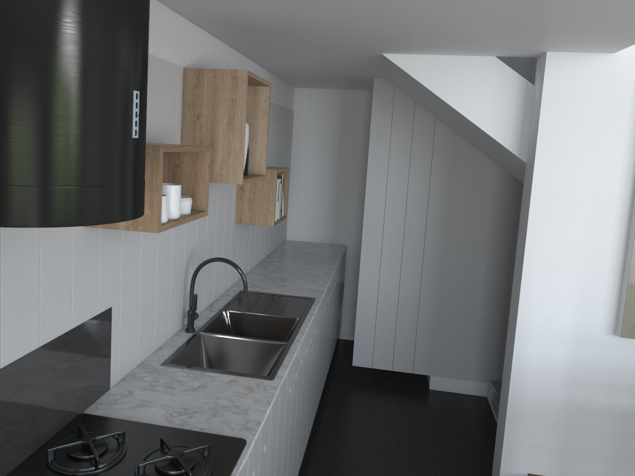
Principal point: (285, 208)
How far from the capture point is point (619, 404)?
2748mm

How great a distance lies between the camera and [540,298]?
277 cm

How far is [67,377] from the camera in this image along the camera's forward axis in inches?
65.0

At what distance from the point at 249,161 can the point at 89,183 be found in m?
1.84

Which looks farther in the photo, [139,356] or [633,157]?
[633,157]

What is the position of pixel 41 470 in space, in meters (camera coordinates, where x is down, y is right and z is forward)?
(0.69, -0.64, 1.44)

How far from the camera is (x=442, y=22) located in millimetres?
2169

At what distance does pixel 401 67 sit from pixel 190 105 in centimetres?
122

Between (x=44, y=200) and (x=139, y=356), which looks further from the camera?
(x=139, y=356)

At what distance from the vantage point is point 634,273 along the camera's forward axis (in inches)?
103

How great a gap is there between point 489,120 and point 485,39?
0.56 meters

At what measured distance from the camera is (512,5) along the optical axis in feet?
6.12

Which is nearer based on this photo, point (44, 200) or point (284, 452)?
point (44, 200)

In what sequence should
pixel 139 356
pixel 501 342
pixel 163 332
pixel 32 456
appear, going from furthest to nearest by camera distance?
pixel 501 342 > pixel 163 332 > pixel 139 356 > pixel 32 456

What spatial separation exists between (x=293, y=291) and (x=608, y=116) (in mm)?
1907

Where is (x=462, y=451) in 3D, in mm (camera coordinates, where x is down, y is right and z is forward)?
(1465, 1071, 3302)

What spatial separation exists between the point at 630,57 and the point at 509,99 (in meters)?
0.55

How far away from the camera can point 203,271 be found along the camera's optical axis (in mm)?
2827

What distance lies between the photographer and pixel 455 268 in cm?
401

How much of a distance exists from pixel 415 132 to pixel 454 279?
1117 mm

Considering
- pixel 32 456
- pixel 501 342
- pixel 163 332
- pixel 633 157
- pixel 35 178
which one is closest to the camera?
pixel 35 178

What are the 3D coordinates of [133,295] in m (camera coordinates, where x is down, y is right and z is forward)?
(0.33, -0.57, 2.05)

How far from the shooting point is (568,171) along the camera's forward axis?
2.68 meters
